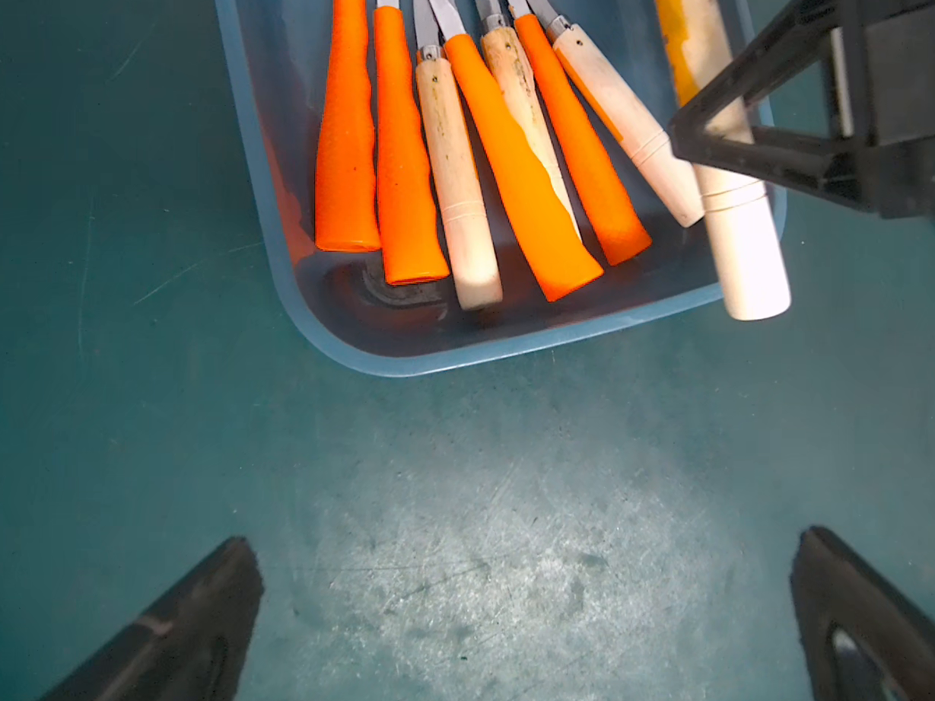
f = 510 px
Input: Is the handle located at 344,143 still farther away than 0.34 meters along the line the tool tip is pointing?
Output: no
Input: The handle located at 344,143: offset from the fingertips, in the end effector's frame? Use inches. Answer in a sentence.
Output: The hand-frame displacement from the fingertips to the handle located at 344,143 is 3.4 inches left, 1.2 inches up and 8.2 inches forward.
